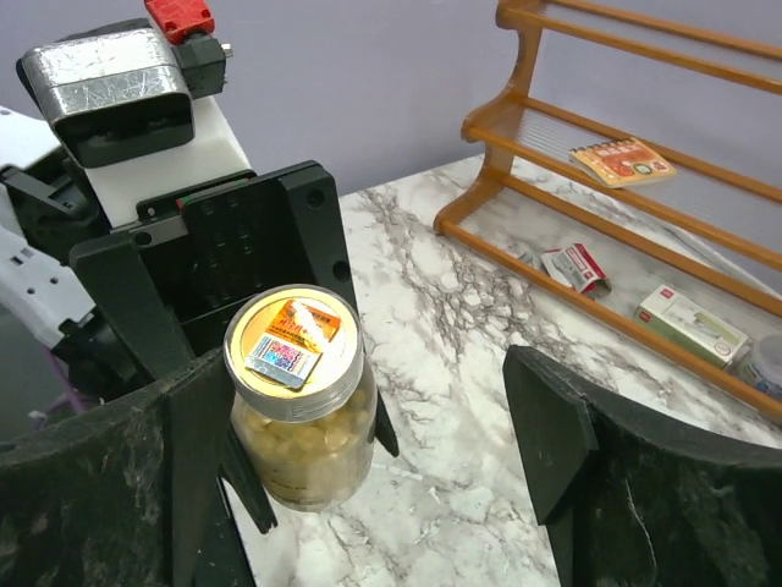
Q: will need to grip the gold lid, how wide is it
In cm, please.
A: 4 centimeters.
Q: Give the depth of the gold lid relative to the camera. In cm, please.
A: 13 centimeters.
